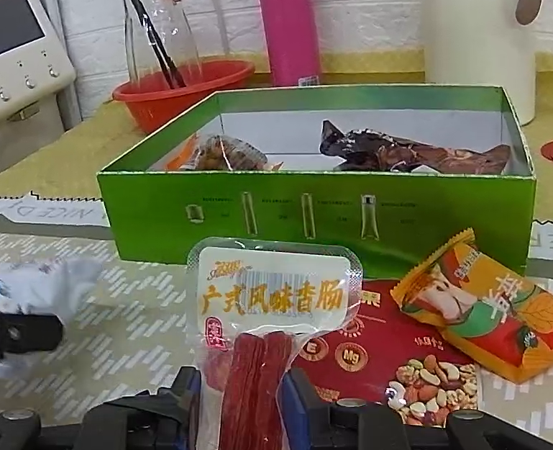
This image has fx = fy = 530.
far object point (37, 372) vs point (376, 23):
point (376, 23)
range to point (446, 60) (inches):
21.7
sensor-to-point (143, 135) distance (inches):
26.5
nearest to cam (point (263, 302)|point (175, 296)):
point (263, 302)
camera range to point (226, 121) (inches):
21.1
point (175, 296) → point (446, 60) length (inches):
15.8
